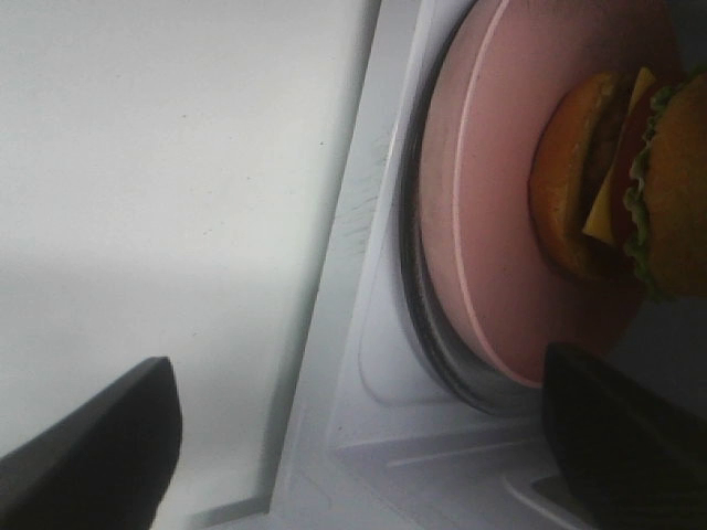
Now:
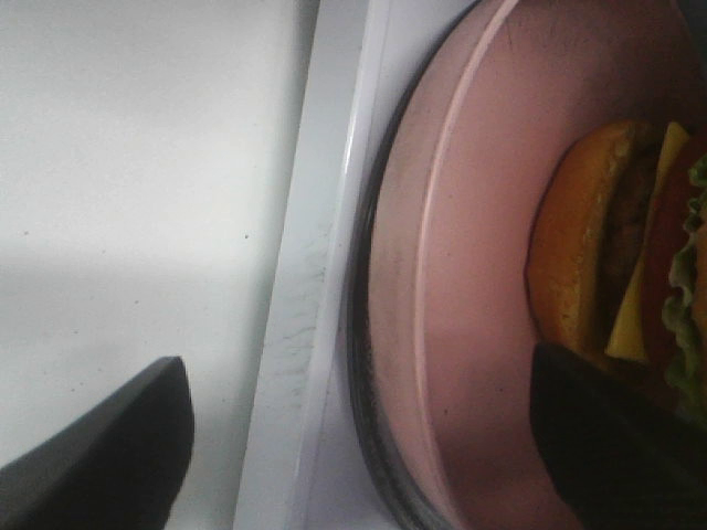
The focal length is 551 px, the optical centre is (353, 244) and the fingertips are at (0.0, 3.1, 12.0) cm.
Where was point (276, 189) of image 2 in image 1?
[345, 110]
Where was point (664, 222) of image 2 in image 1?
[630, 136]
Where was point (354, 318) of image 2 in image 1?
[404, 195]
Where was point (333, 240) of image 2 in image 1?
[393, 136]
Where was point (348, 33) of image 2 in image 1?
out of view
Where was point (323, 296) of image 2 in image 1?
[384, 175]
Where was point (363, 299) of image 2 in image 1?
[415, 173]
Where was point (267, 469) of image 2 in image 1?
[335, 301]
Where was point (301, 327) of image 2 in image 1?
[366, 198]
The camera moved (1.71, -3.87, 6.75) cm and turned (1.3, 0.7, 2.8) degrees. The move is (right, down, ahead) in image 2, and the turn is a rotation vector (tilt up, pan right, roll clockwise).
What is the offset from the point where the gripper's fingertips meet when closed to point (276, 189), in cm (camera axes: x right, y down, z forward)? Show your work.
Same point in image 1: (345, 110)
Lens distortion: small
Without the rotation = (345, 110) rotated by (-1.3, -0.7, -2.8) degrees = (332, 124)
Parallax in y = 124 - 189 = -65 px
Pixels from centre = 124 - 244 = -120 px
Depth = (focal length × move down - pixels from centre × move ahead) / parallax = (551 × (-3.87) - (-120) × 6.75) / (-65) = (-2132.37 - (-810)) / (-65) = -1322.37 / (-65) = 20.3 cm
Right of the camera = (x - centre x) × depth / focal length = (276 - 353) × 20.3 / 551 = -2.8 cm
Down from the camera = (y - centre y) × depth / focal length = (189 - 244) × 20.3 / 551 = -2.0 cm
Offset = (right, down, depth) - fingertips = (-2.8, -2.0, 20.3) - (0.0, 3.1, 12.0) = (-2.8, -5.1, 8.3) cm
Is that point where the fingertips would close? no
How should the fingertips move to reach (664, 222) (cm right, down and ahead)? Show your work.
Same point in image 1: (630, 136)
Lens distortion: small
Without the rotation = (630, 136) rotated by (-1.3, -0.7, -2.8) degrees = (615, 136)
Parallax in y = 136 - 222 = -86 px
Pixels from centre = 136 - 244 = -108 px
Depth = (focal length × move down - pixels from centre × move ahead) / parallax = (551 × (-3.87) - (-108) × 6.75) / (-86) = (-2132.37 - (-729)) / (-86) = -1403.37 / (-86) = 16.3 cm
Right of the camera = (x - centre x) × depth / focal length = (664 - 353) × 16.3 / 551 = 9.2 cm
Down from the camera = (y - centre y) × depth / focal length = (222 - 244) × 16.3 / 551 = -0.7 cm
Offset = (right, down, depth) - fingertips = (9.2, -0.7, 16.3) - (0.0, 3.1, 12.0) = (9.2, -3.8, 4.3) cm
Is that point where the fingertips would close? no
